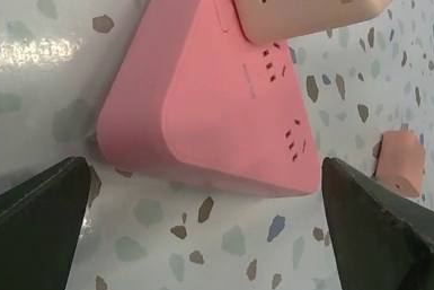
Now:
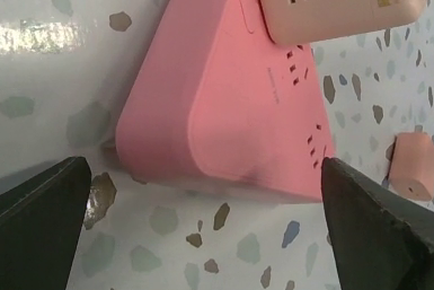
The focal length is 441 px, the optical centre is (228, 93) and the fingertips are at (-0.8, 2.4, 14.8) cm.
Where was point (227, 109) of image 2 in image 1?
[201, 103]
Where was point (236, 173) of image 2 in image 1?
[213, 164]
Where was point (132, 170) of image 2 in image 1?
[115, 163]
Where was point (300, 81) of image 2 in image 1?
[277, 78]
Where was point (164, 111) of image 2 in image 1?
[141, 104]
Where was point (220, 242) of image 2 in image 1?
[205, 234]
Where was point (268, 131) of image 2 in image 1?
[245, 124]
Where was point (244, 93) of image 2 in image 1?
[218, 87]
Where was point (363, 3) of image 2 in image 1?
[328, 1]
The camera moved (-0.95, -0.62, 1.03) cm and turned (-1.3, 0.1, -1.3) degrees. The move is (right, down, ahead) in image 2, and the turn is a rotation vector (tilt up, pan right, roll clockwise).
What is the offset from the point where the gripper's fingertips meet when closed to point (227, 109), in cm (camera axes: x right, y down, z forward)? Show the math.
In image 1: (201, 103)
Lens distortion: small
Without the rotation = (201, 103) rotated by (1.3, -0.1, 1.3) degrees = (200, 92)
Shift in x = 200 - 227 = -27 px
Pixels from centre = 200 - 228 = -28 px
Depth = (focal length * move right - pixels from centre * move ahead) / shift = (441 * (-0.95) - (-28) * 1.03) / (-27) = (-418.95 - (-28.84)) / (-27) = -390.11 / (-27) = 14.4 cm
Right of the camera = (x - centre x) * depth / focal length = (227 - 228) * 14.4 / 441 = 0.0 cm
Down from the camera = (y - centre y) * depth / focal length = (109 - 93) * 14.4 / 441 = 0.5 cm
Offset = (right, down, depth) - fingertips = (0.0, 0.5, 14.4) - (-0.8, 2.4, 14.8) = (0.8, -1.9, -0.4) cm
Would the fingertips close on that exact spot? maybe
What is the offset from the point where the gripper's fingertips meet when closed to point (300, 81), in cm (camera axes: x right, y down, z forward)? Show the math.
In image 1: (277, 78)
Lens distortion: small
Without the rotation = (277, 78) rotated by (1.3, -0.1, 1.3) degrees = (277, 69)
Shift in x = 277 - 300 = -23 px
Pixels from centre = 277 - 228 = 49 px
Depth = (focal length * move right - pixels from centre * move ahead) / shift = (441 * (-0.95) - 49 * 1.03) / (-23) = (-418.95 - 50.47) / (-23) = -469.42 / (-23) = 20.4 cm
Right of the camera = (x - centre x) * depth / focal length = (300 - 228) * 20.4 / 441 = 3.3 cm
Down from the camera = (y - centre y) * depth / focal length = (81 - 93) * 20.4 / 441 = -0.6 cm
Offset = (right, down, depth) - fingertips = (3.3, -0.6, 20.4) - (-0.8, 2.4, 14.8) = (4.1, -3.0, 5.6) cm
Would the fingertips close on that exact spot? no
